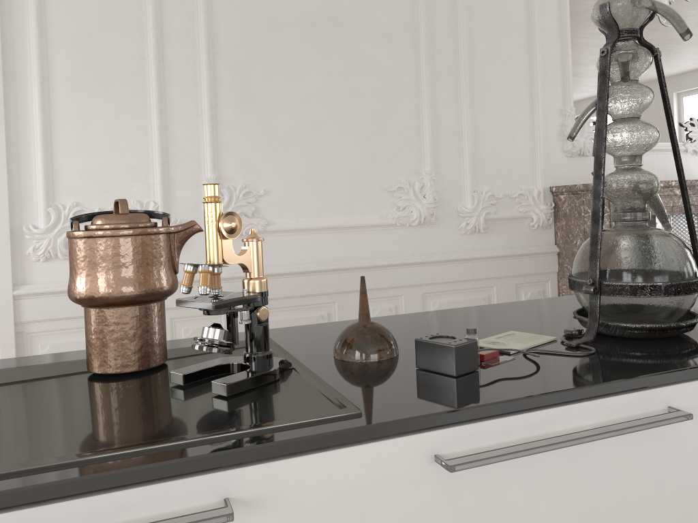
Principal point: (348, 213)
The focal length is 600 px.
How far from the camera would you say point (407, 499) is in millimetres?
696

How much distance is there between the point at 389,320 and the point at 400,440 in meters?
0.62

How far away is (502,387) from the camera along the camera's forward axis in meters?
0.80

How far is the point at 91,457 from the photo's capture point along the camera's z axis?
614mm

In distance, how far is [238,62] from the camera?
3.57 m

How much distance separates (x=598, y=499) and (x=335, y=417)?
38 centimetres

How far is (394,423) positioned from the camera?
0.69 metres

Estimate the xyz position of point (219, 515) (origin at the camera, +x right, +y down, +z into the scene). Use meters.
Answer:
(-0.13, 0.29, 0.59)

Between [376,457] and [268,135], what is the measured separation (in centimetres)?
308

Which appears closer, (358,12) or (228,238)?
(228,238)

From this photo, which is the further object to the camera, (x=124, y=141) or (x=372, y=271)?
(x=372, y=271)

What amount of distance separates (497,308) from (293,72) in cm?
262

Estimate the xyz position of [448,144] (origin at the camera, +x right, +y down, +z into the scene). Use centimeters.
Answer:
(67, -46, 406)

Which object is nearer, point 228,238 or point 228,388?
point 228,388

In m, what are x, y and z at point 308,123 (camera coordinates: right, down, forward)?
(-0.25, -0.55, 3.72)

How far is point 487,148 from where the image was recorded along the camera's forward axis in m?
4.17

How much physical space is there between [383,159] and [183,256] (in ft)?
4.55

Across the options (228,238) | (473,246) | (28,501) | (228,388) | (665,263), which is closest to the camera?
(28,501)

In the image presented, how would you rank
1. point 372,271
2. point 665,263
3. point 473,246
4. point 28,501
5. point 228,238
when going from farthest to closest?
point 473,246, point 372,271, point 665,263, point 228,238, point 28,501

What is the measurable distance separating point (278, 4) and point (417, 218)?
1.60 meters

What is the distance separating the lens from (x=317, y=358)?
1.00m

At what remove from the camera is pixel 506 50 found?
13.9ft

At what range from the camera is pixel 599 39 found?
4.53 meters
